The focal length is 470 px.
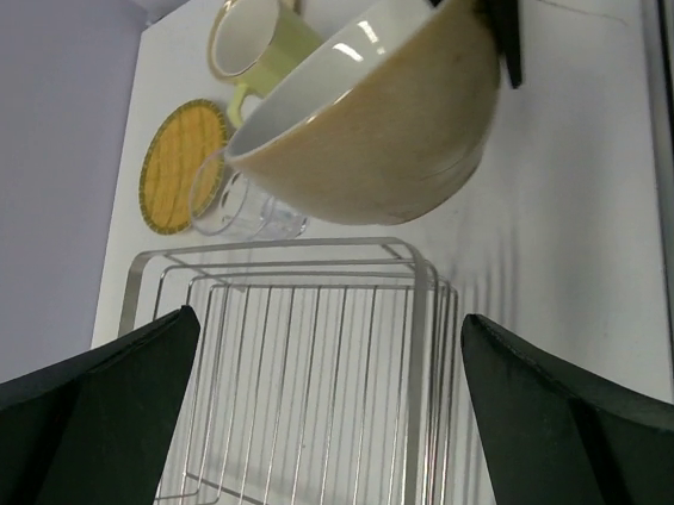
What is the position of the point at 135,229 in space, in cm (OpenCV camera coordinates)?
(-28.7, -3.3, 67.1)

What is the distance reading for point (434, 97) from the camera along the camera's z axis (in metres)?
0.144

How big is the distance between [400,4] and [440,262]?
20.5 cm

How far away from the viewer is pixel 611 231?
1.006 feet

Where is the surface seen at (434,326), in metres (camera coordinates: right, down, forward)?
(0.076, 0.058, 0.358)

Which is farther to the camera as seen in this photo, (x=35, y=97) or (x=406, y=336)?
(x=35, y=97)

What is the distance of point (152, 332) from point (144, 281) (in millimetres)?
549

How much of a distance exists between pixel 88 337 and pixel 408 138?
2.215 feet

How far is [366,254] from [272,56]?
0.187 meters

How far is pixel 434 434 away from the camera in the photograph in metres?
0.347

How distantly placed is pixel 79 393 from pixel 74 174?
0.702 metres

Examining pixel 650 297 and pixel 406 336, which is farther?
pixel 406 336

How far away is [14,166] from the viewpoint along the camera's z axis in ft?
2.050

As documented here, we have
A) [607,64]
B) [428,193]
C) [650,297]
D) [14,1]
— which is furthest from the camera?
[14,1]

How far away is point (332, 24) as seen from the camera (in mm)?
513

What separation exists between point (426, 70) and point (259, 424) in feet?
1.311

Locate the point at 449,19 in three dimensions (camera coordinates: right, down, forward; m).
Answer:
(0.033, -0.068, 0.136)

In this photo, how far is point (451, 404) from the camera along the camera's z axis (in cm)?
34.5

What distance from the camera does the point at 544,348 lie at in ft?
1.036

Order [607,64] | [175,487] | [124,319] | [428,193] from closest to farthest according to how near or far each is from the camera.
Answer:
[428,193]
[607,64]
[124,319]
[175,487]

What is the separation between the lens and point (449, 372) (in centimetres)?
35.1

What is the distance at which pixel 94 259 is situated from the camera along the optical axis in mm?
698
